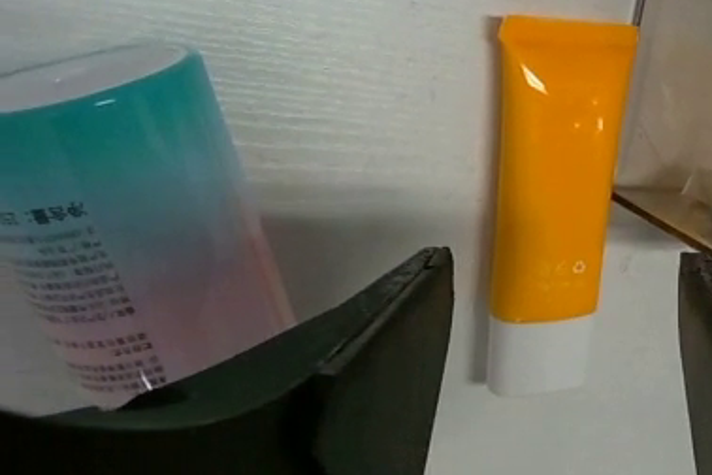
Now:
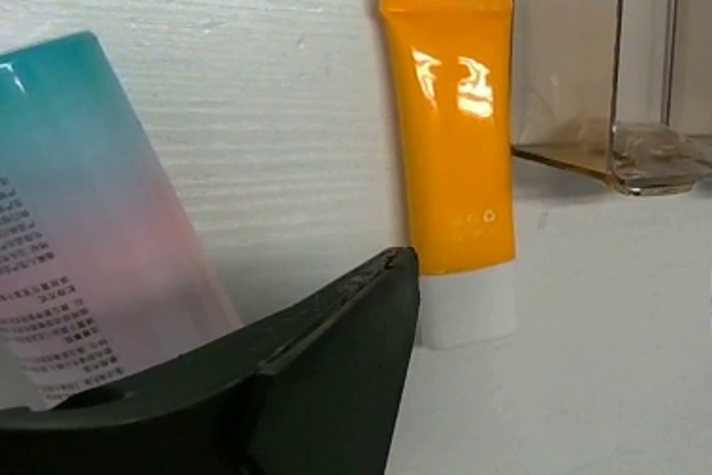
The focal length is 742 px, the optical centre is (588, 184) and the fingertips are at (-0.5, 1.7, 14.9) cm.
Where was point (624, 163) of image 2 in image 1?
out of view
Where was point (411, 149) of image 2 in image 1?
[508, 188]
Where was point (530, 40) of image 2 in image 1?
[648, 74]
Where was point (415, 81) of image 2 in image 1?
[523, 116]
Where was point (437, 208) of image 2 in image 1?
[527, 253]
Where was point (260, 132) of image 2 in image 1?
[353, 154]
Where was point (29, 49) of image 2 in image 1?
[132, 78]
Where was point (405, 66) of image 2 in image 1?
[516, 99]
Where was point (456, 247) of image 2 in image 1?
[540, 296]
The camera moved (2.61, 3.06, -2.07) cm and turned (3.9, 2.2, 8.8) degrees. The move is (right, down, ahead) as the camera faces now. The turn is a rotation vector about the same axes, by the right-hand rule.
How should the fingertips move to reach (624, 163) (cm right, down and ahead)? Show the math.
Match in image 1: out of view, so can't triangulate
Depth by eye: about 23.8 cm
Right of the camera = (x - centre x) * depth / focal length = (624 - 588) * 23.8 / 742 = 1.2 cm
Down from the camera = (y - centre y) * depth / focal length = (163 - 184) * 23.8 / 742 = -0.7 cm
Offset = (right, down, depth) - fingertips = (1.2, -0.7, 23.8) - (-0.5, 1.7, 14.9) = (1.7, -2.4, 8.9) cm
Would the fingertips close on that exact spot? no
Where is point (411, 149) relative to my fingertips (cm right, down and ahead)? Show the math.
Match in image 1: (508, 188)
Lens distortion: small
With the camera's turn undone = (508, 188) rotated by (-3.9, -2.2, -8.8) degrees = (484, 253)
Shift in y = 253 - 149 = 104 px
Pixels from centre = 253 - 184 = 69 px
Depth = (focal length * move down - pixels from centre * move ahead) / shift = (742 * 3.06 - 69 * (-2.07)) / 104 = (2270.52 - (-142.83)) / 104 = 2413.35 / 104 = 23.2 cm
Right of the camera = (x - centre x) * depth / focal length = (411 - 588) * 23.2 / 742 = -5.5 cm
Down from the camera = (y - centre y) * depth / focal length = (149 - 184) * 23.2 / 742 = -1.1 cm
Offset = (right, down, depth) - fingertips = (-5.5, -1.1, 23.2) - (-0.5, 1.7, 14.9) = (-5.0, -2.8, 8.3) cm
Would the fingertips close on that exact spot? no
